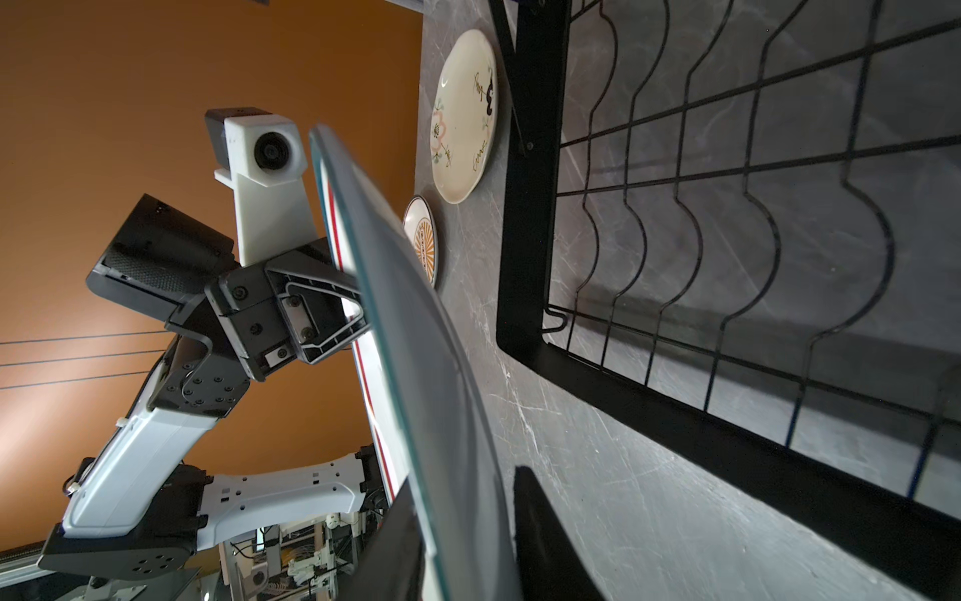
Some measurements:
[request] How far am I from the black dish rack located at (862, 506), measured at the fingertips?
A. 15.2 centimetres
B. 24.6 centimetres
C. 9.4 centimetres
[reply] A
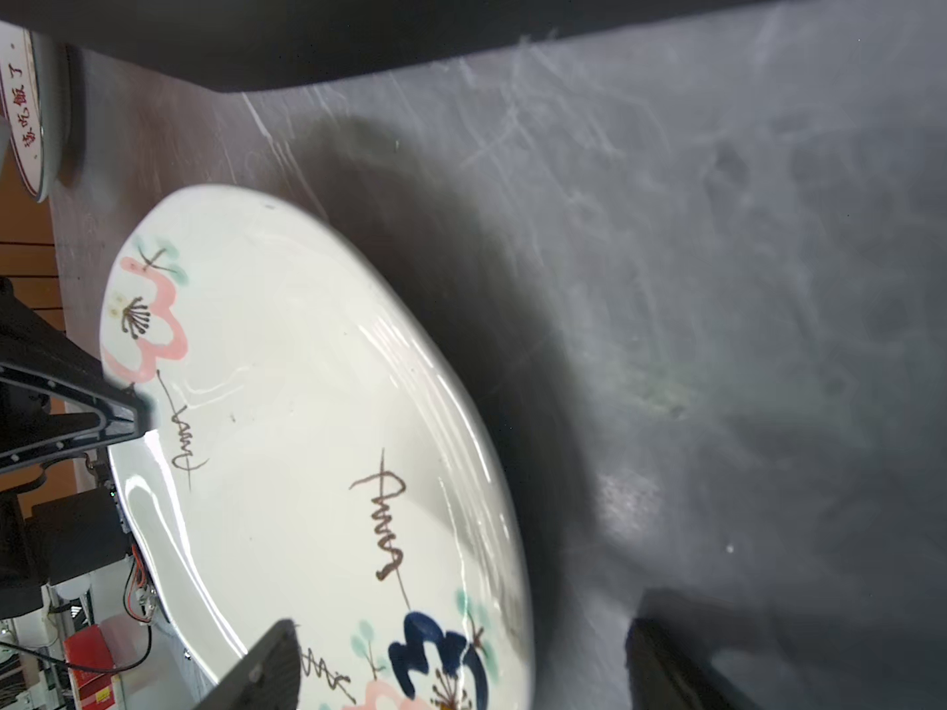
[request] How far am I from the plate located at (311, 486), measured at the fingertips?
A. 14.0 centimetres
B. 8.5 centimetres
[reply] B
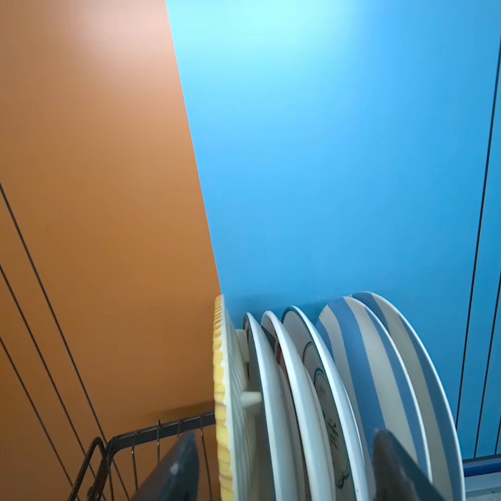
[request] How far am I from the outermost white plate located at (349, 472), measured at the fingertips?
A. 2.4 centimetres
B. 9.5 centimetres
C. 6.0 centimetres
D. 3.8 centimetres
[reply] B
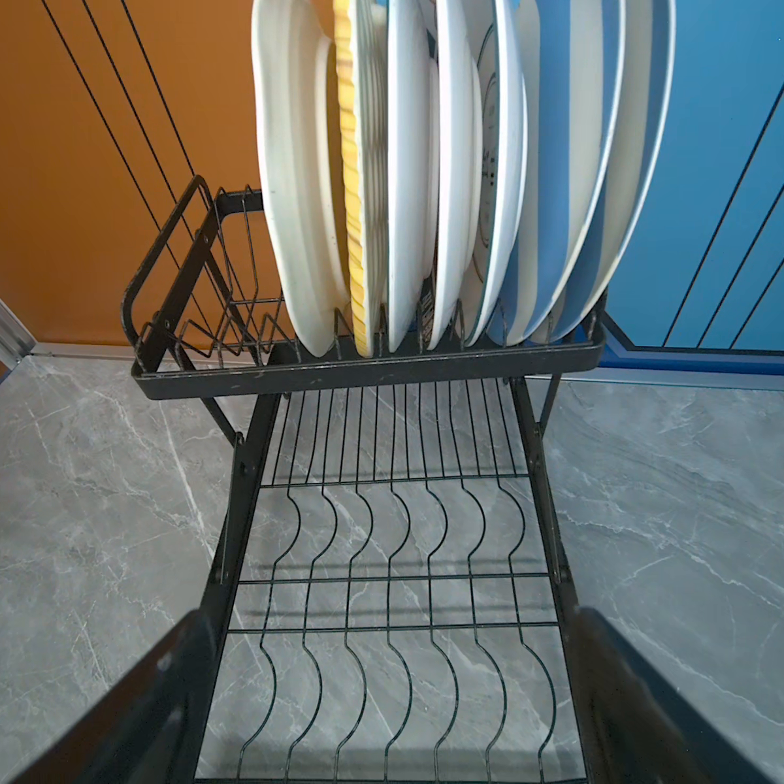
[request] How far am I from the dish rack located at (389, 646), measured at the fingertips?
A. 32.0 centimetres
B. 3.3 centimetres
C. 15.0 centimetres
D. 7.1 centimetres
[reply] A
